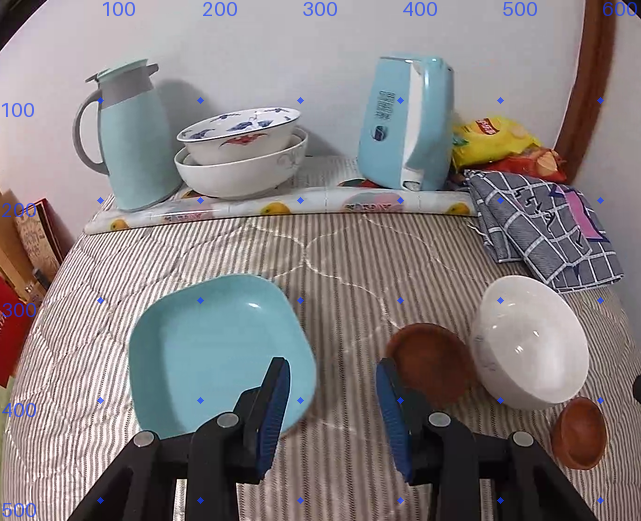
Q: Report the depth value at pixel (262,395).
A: Approximately 87 millimetres.
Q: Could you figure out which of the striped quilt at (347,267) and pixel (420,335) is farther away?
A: The striped quilt at (347,267) lies farther out.
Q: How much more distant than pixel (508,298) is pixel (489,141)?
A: Around 175 millimetres, I think.
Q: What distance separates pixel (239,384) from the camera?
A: I'd say 204 millimetres.
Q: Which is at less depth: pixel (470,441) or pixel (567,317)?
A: Pixel (470,441) sits closer.
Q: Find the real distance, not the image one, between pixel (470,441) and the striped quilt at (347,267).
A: I'd say 251 millimetres.
